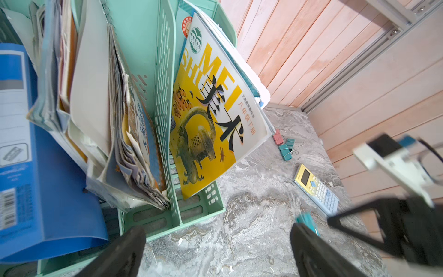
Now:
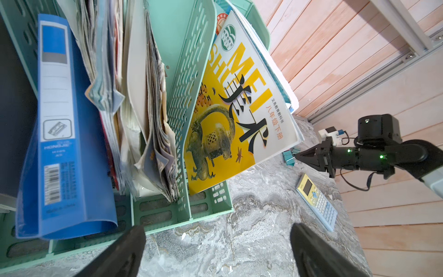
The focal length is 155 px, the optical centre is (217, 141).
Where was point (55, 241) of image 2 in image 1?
[45, 261]
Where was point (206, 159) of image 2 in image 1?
[194, 162]
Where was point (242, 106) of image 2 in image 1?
[218, 106]
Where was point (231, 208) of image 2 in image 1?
[223, 208]
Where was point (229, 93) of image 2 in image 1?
[205, 95]
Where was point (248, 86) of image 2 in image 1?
[219, 85]
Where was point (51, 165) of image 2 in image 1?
[6, 190]
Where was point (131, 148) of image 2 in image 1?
[97, 163]
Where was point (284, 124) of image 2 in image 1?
[255, 119]
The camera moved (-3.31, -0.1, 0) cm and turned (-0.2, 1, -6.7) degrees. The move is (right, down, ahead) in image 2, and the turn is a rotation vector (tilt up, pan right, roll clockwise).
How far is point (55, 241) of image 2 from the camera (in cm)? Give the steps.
In image 1: (45, 261)
Lens distortion: small, but non-square pixels can throw off triangulation
Estimated depth ≈ 17.2 cm
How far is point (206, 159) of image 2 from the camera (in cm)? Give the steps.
In image 1: (194, 162)
Lens distortion: small
Without the rotation = (194, 162) rotated by (0.2, -1, 6.7) degrees = (189, 159)
Parallax in x = 189 − 206 = -17 px
Pixels from centre = 189 − 217 = -28 px
Depth = (focal length × move right − pixels from centre × move ahead) / parallax = (155 × (-3.31) − (-28) × 0) / (-17) = (-513.05 − 0) / (-17) = -513.05 / (-17) = 30.2 cm
